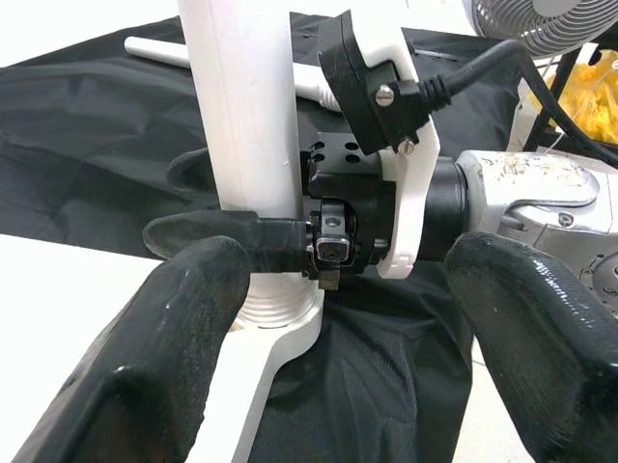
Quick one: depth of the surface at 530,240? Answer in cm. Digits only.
15.2
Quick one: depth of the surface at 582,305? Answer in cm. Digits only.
6.2
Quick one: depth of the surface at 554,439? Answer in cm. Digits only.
6.2
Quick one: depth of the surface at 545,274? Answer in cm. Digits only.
6.9
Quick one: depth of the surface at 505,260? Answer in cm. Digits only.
7.5
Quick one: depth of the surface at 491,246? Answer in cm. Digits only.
8.2
